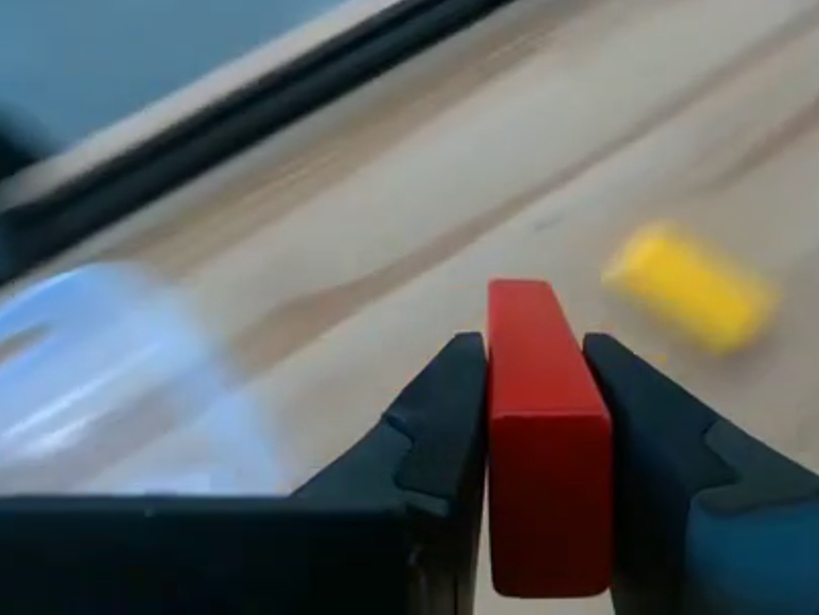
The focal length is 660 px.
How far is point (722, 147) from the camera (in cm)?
32.9
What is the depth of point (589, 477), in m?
0.076
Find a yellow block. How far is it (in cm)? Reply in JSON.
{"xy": [699, 290], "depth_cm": 29.3}
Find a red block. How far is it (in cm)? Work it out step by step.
Position in the image: (549, 420)
Endpoints: (489, 437), (610, 437)
Size in the image = 610 - 489 = 121 px
Physical size ≈ 1.4 cm
Distance from the camera = focal length * physical size / size in the image = 660 * 1.4 / 121 = 7.6 cm
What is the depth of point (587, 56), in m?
0.339
